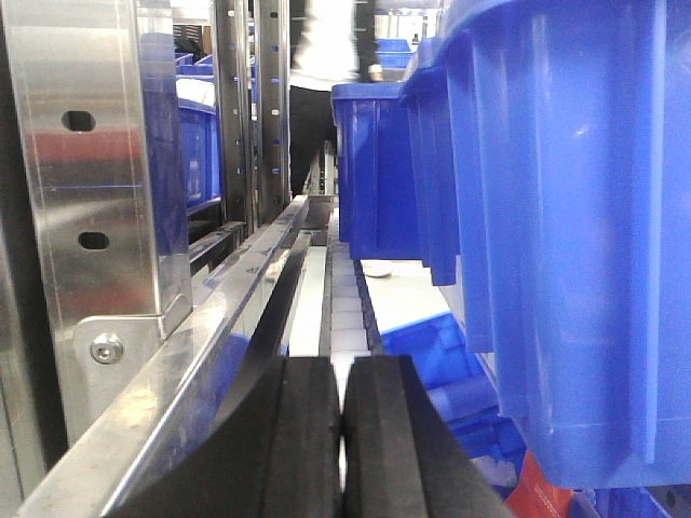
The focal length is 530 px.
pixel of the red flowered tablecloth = red flowered tablecloth not visible
